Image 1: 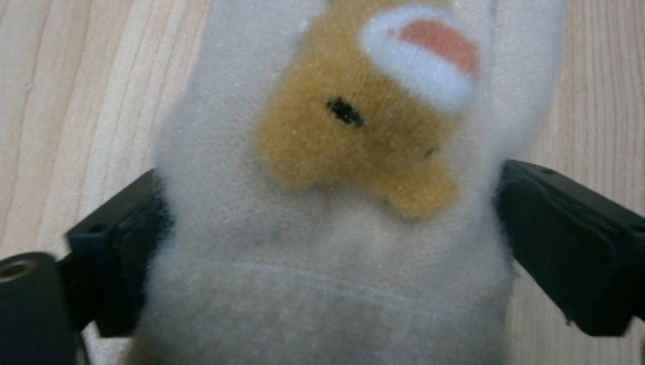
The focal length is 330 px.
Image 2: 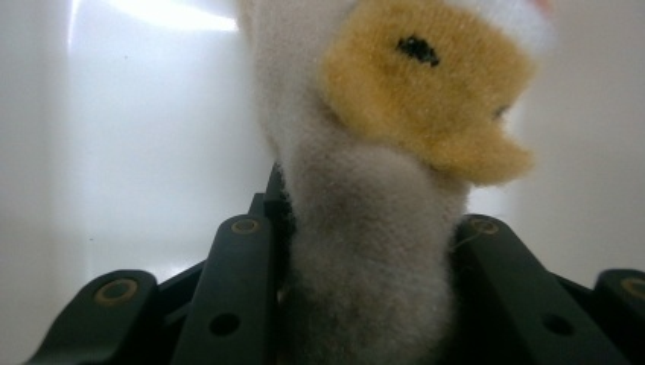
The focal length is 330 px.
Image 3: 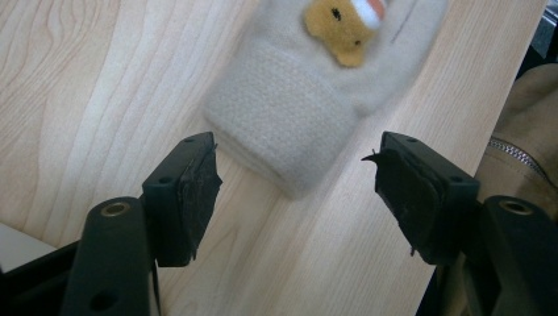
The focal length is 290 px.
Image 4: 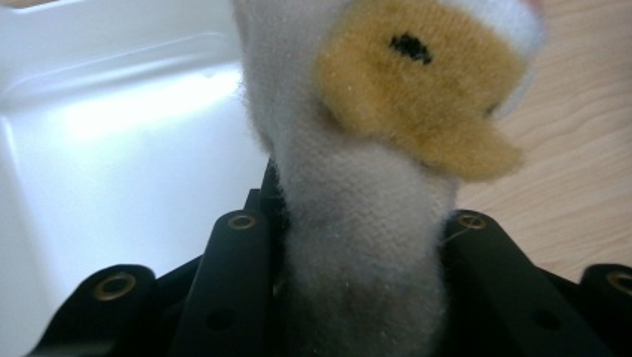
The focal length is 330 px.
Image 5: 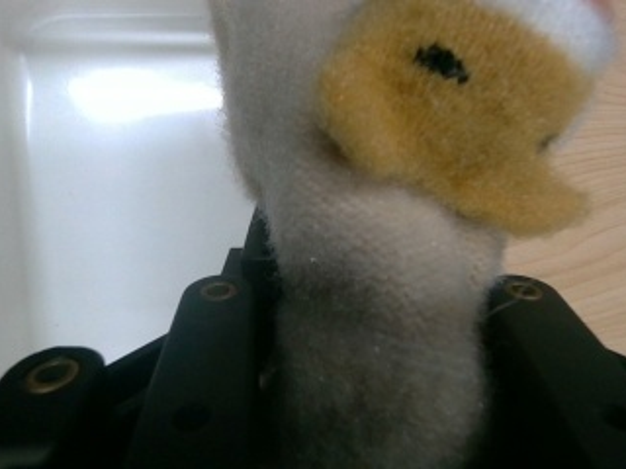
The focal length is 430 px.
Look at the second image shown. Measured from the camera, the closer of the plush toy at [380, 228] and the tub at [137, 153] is the plush toy.
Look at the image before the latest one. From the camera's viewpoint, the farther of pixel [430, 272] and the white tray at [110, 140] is the white tray at [110, 140].
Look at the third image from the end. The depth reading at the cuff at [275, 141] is 16.1 cm.
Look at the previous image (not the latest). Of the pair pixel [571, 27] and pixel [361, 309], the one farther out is pixel [571, 27].
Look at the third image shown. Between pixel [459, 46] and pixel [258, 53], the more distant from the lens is pixel [459, 46].
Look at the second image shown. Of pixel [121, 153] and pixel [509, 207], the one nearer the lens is pixel [121, 153].
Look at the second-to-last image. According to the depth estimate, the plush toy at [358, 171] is 6.7 cm from the camera.
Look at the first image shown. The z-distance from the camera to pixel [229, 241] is 6.2 cm.
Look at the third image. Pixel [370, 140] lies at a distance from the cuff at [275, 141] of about 6.6 cm.
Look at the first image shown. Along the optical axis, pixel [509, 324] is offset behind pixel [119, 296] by 3.0 cm.
